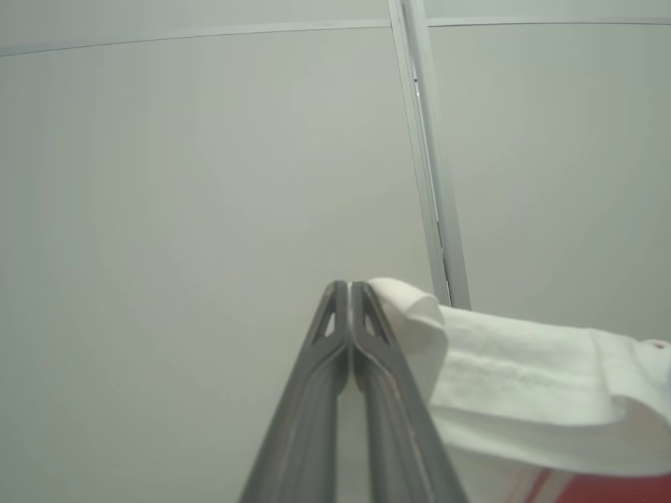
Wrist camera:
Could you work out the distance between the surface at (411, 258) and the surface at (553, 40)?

roughly 46.2 centimeters

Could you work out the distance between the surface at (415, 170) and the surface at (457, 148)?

roughly 7.9 centimeters

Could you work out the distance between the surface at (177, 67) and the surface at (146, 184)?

roughly 18.9 centimeters

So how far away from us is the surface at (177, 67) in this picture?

That's 53.4 centimeters.

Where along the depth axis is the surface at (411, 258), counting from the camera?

I'd say 54.4 centimeters.

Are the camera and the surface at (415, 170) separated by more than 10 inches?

Yep

